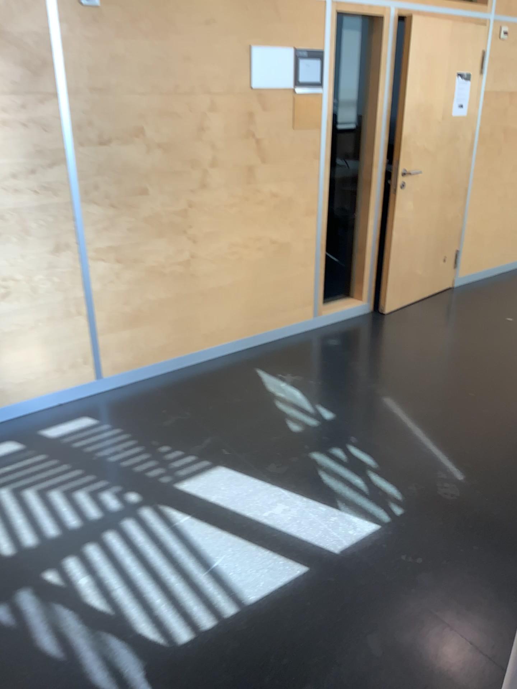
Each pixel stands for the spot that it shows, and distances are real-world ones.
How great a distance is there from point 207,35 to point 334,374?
78.1 inches

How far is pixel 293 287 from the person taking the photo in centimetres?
397

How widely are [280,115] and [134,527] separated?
8.05 feet

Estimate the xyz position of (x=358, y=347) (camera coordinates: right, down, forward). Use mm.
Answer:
(667, 68, 3822)

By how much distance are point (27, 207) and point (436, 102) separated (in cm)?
296

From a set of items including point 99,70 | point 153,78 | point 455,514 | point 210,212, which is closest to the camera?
point 455,514

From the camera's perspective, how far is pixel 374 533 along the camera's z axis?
2.20 m

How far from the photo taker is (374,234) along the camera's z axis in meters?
4.19

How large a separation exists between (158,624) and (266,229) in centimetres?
246

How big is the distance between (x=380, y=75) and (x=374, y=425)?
2344 millimetres

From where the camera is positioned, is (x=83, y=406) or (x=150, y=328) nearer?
(x=83, y=406)

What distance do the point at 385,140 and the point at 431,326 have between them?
1.34 meters

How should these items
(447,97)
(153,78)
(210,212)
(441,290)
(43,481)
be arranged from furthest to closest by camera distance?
(441,290) > (447,97) > (210,212) > (153,78) > (43,481)

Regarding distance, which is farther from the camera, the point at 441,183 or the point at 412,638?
the point at 441,183

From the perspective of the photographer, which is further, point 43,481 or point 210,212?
point 210,212

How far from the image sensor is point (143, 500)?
238 cm

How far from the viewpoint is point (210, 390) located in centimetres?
327

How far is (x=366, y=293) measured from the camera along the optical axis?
14.3 feet

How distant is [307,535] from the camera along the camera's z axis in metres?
2.20

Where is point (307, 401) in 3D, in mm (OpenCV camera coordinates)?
(270, 350, 3148)

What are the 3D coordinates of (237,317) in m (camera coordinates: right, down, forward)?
(-0.13, -0.13, 3.75)

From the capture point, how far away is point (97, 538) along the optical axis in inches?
85.7

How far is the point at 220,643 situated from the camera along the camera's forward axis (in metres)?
1.76
